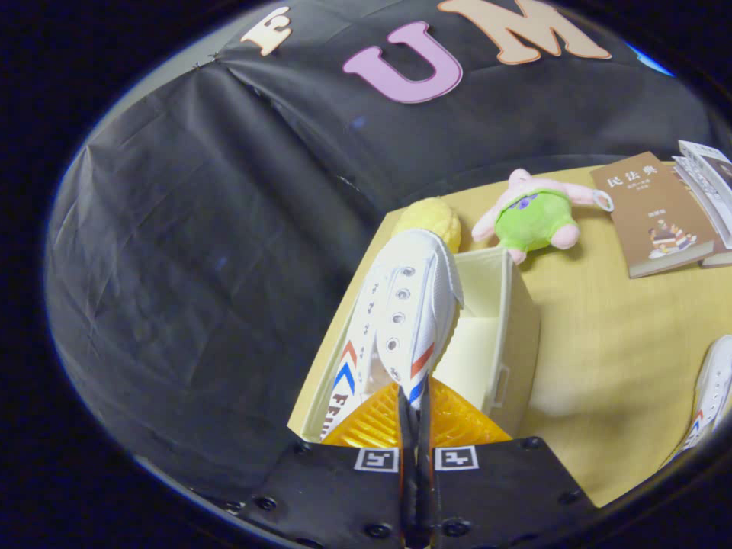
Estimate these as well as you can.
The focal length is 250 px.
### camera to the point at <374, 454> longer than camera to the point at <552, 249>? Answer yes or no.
no

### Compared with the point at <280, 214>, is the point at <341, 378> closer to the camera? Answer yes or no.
yes

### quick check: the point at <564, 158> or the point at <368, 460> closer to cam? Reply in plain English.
The point at <368, 460> is nearer the lens.

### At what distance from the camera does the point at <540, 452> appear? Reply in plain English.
45 millimeters or so.

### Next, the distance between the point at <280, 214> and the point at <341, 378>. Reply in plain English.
It's about 754 millimeters.

